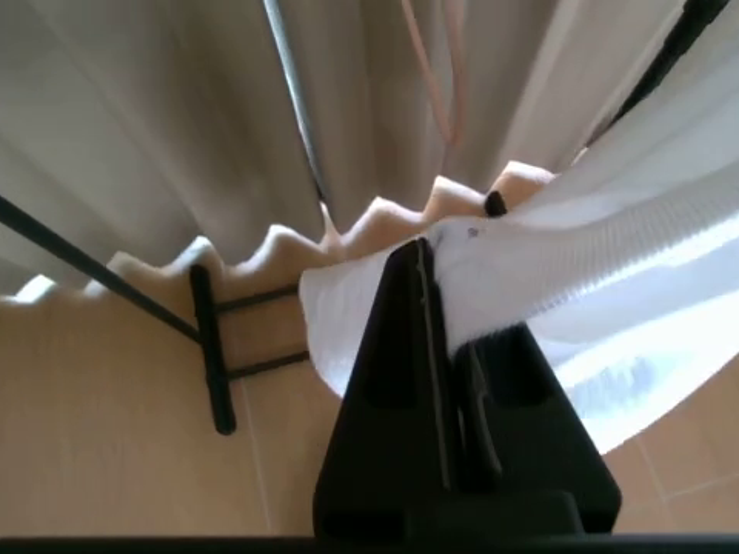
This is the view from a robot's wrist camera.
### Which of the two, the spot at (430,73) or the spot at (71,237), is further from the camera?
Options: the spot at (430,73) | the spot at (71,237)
the spot at (71,237)

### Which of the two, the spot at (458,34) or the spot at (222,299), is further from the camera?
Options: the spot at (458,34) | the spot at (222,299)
the spot at (222,299)

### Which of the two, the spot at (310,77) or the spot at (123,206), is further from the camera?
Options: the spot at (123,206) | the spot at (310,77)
the spot at (123,206)

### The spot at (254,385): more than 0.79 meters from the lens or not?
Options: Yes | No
Yes

